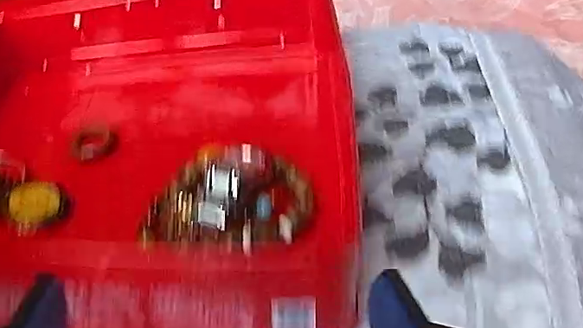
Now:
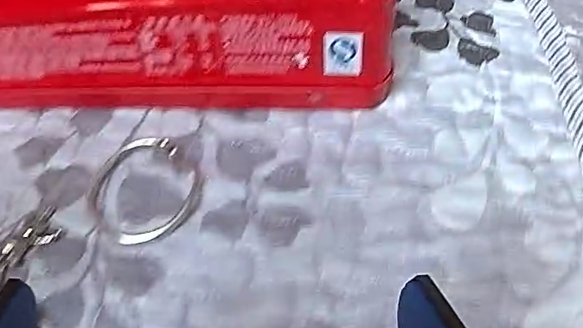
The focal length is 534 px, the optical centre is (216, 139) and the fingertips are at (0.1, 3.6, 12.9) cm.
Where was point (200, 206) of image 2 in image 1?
out of view
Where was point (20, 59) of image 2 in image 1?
out of view
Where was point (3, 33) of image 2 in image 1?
out of view
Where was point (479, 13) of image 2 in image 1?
[466, 200]
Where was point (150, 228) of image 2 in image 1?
out of view
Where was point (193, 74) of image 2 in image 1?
out of view
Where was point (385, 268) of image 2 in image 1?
out of view
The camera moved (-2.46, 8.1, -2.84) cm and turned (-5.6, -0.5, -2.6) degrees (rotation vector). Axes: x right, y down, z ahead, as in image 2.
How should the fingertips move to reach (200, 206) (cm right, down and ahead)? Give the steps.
Same point in image 1: out of view, so can't triangulate
Estimated depth ~ 20.2 cm
Right of the camera = (x - centre x) * depth / focal length = (200 - 216) * 20.2 / 534 = -0.6 cm
Down from the camera = (y - centre y) * depth / focal length = (206 - 139) * 20.2 / 534 = 2.5 cm
From the fingertips = (right, down, depth) - fingertips = (-0.6, 2.5, 20.2) - (0.1, 3.6, 12.9) = (-0.7, -1.1, 7.3) cm
Would the fingertips close on that exact spot? no
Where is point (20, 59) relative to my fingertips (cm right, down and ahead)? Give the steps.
Same point in image 1: out of view, so can't triangulate
Estimated depth ~ 23.5 cm
Right of the camera ~ -9.2 cm
Down from the camera ~ -3.7 cm
From the fingertips = (right, down, depth) - fingertips = (-9.2, -3.7, 23.5) - (0.1, 3.6, 12.9) = (-9.3, -7.3, 10.6) cm
Would the fingertips close on that exact spot? no
